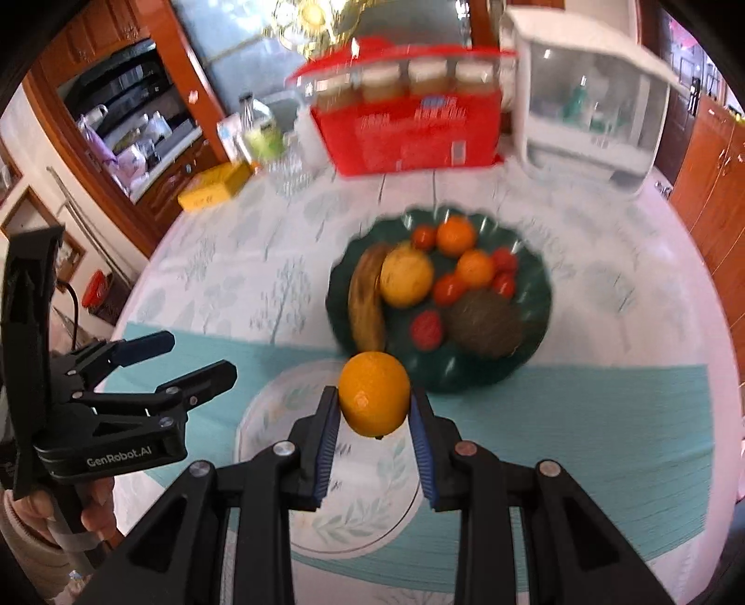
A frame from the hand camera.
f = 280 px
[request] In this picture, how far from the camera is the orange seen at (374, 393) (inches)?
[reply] 4.2 in or so.
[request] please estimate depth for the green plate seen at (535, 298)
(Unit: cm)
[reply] About 25.3 cm from the camera.
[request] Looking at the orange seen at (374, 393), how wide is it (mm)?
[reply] 29 mm
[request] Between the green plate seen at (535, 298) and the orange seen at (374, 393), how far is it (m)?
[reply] Close to 0.224 m.
